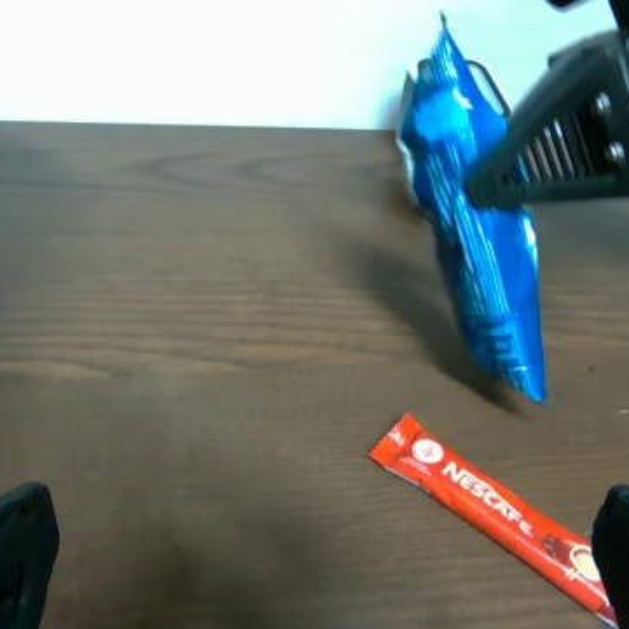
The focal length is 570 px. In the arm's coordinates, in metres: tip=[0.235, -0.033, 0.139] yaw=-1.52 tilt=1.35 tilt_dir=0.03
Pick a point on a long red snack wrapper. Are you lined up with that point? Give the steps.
Long red snack wrapper: at (413, 455)
Spot straight below the gripper: below the image
Offset right in the image ≈ 0.060 m
Offset up in the image ≈ 0.123 m
Image right, in the arm's axes = (cos(yaw), sin(yaw)) = (cos(-1.52), sin(-1.52)) = (0.051, -0.999)
Image up, in the arm's axes = (-sin(yaw), cos(yaw)) = (0.999, 0.051)
Move = offset right · image right + offset up · image up = 0.060 · (0.051, -0.999) + 0.123 · (0.999, 0.051) = (0.126, -0.054) m
New position = tip + move = (0.235, -0.033) + (0.126, -0.054) = (0.361, -0.087) m
Distance to move = √(0.126² + (-0.054)²) = 0.137 m
Lined up (within 0.02 m)? 0.137 ≥ 0.02, so no
